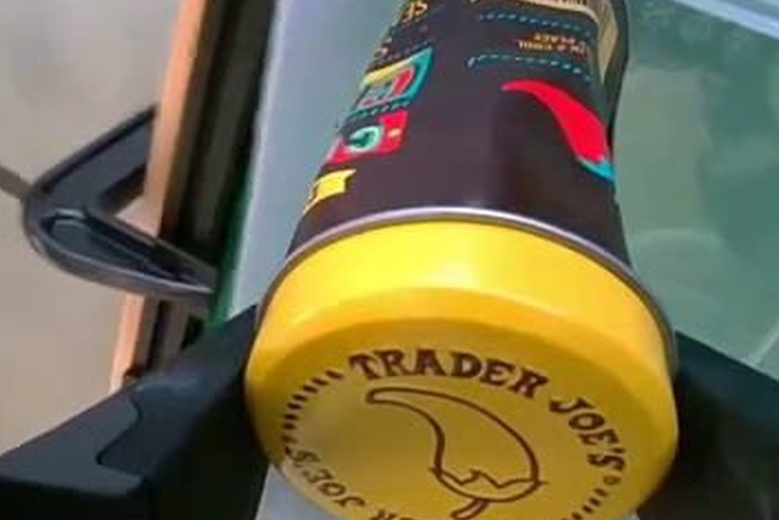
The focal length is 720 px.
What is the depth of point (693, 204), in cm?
19.2
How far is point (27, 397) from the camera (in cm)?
200.3
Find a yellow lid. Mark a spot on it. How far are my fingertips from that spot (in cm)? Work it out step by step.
Where the fingertips would meet: pixel (446, 340), depth ≈ 11.0 cm
Yellow lid: pixel (459, 397), depth ≈ 7.2 cm
Ahead = object depth - fingertip depth = 7.2 - 11.0 = -3.8 cm
Right of the fingertips ≈ -0.2 cm
Down from the fingertips ≈ -0.1 cm
Total distance = √(ahead² + right² + down²) = √((-3.8)² + (-0.2)² + (-0.1)²) = 3.8 cm
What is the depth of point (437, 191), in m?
0.076
